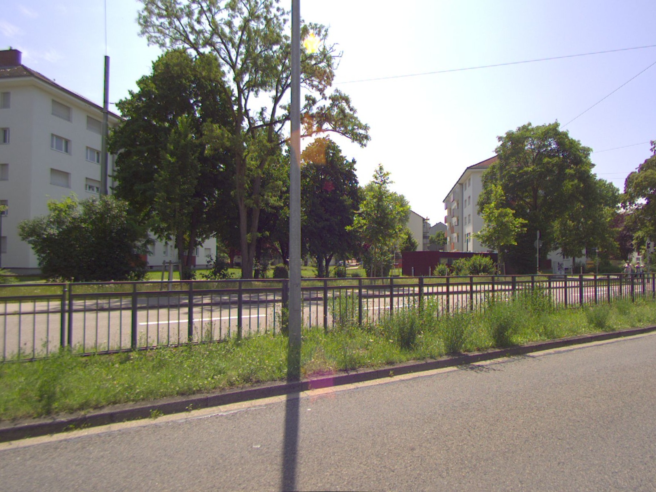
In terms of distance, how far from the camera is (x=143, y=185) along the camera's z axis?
68.4ft

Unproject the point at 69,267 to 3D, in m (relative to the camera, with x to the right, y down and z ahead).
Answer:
(-10.88, 0.88, 17.09)

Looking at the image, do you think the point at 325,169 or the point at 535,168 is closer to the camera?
the point at 325,169

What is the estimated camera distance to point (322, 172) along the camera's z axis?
97.6 feet

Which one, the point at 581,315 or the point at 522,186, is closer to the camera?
the point at 581,315

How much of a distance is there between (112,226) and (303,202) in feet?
38.3

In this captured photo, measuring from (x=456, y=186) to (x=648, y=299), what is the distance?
199 feet

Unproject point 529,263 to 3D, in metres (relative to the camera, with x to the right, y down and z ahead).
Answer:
(17.56, 1.42, 35.09)

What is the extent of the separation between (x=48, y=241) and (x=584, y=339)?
63.1 ft

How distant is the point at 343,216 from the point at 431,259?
11419 mm

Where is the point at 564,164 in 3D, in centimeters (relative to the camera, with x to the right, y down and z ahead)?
(1985, -659, 3385)

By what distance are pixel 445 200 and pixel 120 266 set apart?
6780cm

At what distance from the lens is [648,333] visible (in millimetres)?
7576

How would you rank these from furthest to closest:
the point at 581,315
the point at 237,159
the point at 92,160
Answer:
the point at 92,160, the point at 237,159, the point at 581,315

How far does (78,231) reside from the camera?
17322 mm

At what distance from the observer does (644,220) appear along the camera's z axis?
53582 millimetres

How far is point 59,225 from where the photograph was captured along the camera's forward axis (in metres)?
17.0

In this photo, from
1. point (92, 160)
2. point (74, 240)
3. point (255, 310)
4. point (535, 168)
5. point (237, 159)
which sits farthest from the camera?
point (92, 160)

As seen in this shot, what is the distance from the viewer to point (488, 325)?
6.03m

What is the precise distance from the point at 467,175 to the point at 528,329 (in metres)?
58.8

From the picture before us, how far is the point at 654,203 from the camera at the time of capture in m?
44.2

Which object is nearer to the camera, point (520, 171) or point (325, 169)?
point (325, 169)

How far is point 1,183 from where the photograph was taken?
101 ft
